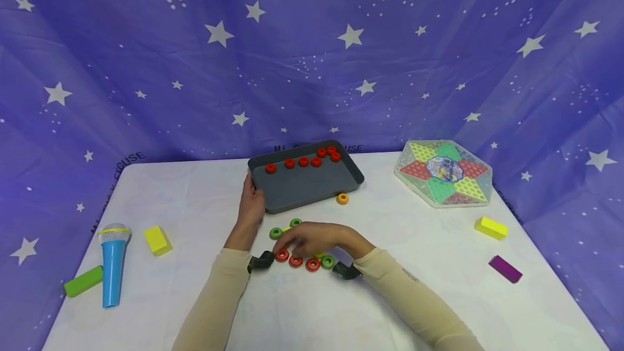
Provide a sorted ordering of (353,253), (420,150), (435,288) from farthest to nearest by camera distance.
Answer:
(420,150)
(435,288)
(353,253)

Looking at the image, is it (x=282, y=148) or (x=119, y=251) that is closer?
(x=119, y=251)

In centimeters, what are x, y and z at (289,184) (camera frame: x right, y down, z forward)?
(-5.9, 2.8, 65.0)

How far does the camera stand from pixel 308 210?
61.3cm

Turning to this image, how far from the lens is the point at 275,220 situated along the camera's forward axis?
1.921 ft

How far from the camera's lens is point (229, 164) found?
0.695 metres

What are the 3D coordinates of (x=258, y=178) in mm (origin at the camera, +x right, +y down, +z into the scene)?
(-141, 9, 664)

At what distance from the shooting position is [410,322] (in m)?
0.411

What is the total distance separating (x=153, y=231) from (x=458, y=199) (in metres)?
0.723

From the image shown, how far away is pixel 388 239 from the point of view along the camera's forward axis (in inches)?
22.36

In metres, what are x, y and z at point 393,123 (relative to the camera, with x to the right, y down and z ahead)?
(0.228, -0.160, 0.690)

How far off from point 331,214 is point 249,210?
0.668 feet

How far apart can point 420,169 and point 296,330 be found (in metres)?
0.534

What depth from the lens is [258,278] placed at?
50.8cm

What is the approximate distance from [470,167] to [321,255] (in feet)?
1.726

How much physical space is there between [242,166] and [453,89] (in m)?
0.577

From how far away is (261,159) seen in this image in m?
0.689

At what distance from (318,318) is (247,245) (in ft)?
0.656

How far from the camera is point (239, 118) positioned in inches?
24.25

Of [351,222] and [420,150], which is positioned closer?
[351,222]

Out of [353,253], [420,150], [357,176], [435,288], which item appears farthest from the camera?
[420,150]

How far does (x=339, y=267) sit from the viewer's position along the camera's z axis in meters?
0.470

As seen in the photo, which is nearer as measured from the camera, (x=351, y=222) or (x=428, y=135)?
(x=351, y=222)
